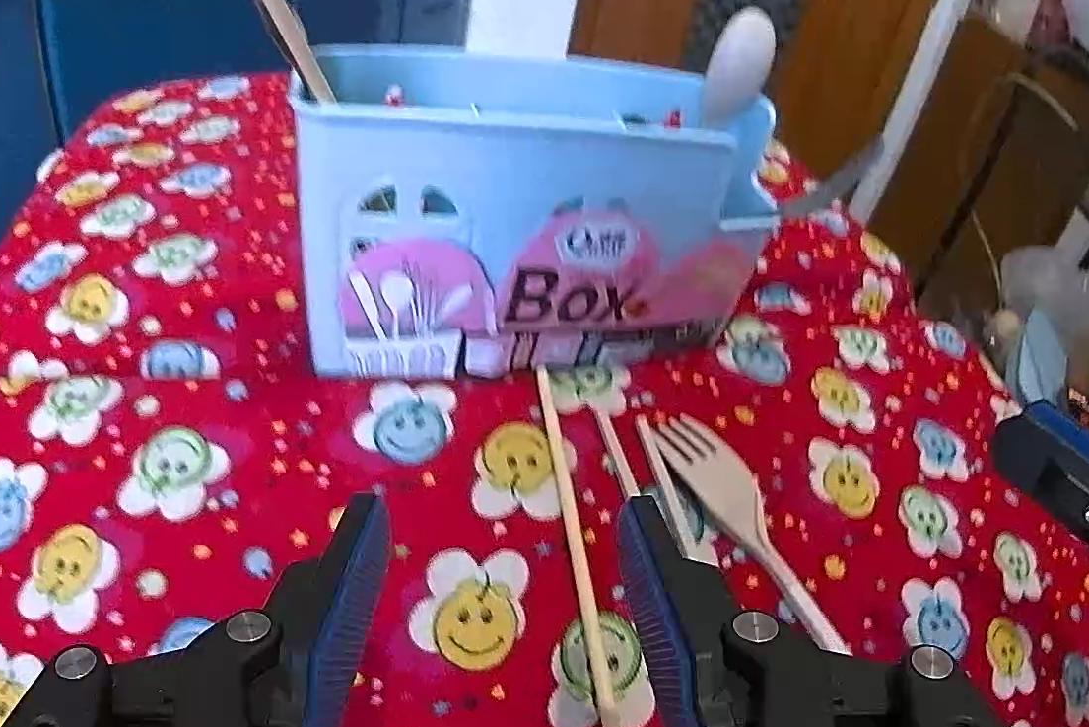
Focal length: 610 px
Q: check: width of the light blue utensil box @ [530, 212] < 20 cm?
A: yes
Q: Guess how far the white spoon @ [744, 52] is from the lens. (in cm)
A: about 22.3 cm
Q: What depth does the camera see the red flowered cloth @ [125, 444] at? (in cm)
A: about 18.9 cm
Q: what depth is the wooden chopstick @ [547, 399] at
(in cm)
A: about 22.8 cm
